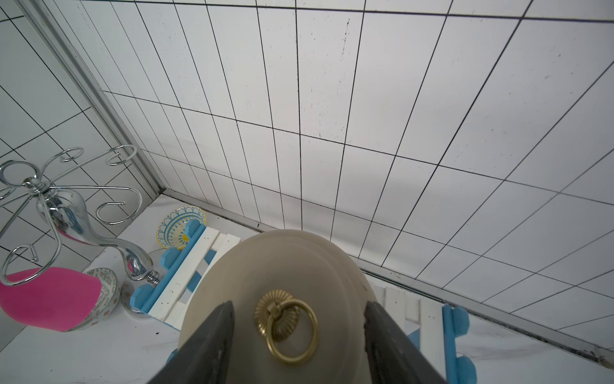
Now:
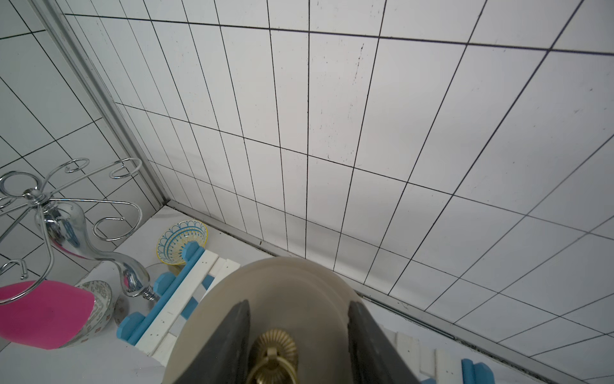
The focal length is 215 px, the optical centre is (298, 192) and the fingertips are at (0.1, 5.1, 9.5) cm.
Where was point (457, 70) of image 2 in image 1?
[438, 41]
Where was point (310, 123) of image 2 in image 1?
[301, 101]
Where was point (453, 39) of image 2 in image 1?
[434, 10]
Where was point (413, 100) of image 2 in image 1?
[398, 73]
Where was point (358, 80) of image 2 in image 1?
[345, 56]
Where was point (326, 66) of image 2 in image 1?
[313, 42]
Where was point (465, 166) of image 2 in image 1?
[448, 137]
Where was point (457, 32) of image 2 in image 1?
[437, 5]
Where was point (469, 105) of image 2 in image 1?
[450, 76]
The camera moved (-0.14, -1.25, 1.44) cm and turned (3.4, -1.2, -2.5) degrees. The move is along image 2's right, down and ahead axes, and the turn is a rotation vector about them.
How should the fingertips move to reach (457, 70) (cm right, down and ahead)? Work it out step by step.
In image 1: (438, 41)
Lens distortion: small
With the camera's turn undone = (438, 41) rotated by (-3.4, 1.2, 2.5) degrees = (445, 63)
Shift in x = 445 - 457 = -12 px
Pixels from centre = 445 - 298 = 147 px
Depth = (focal length × move right - pixels from centre × move ahead) / shift = (215 × (-0.14) - 147 × 1.44) / (-12) = (-30.1 - 211.68) / (-12) = -241.78 / (-12) = 20.1 cm
Right of the camera ≈ 14.9 cm
Down from the camera ≈ -10.6 cm
From the fingertips = (right, down, depth) - fingertips = (14.9, -10.6, 20.1) - (0.1, 5.1, 9.5) = (14.8, -15.7, 10.6) cm
Would the fingertips close on that exact spot? no
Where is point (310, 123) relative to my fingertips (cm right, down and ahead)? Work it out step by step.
In image 1: (301, 101)
Lens distortion: small
With the camera's turn undone = (301, 101) rotated by (-3.4, 1.2, 2.5) degrees = (309, 116)
Shift in y = 116 - 123 = -7 px, too small to triangulate
Depth by eye ≈ 31.4 cm
Right of the camera ≈ 1.8 cm
Down from the camera ≈ -9.4 cm
From the fingertips = (right, down, depth) - fingertips = (1.8, -9.4, 31.4) - (0.1, 5.1, 9.5) = (1.7, -14.5, 21.9) cm
Would the fingertips close on that exact spot? no
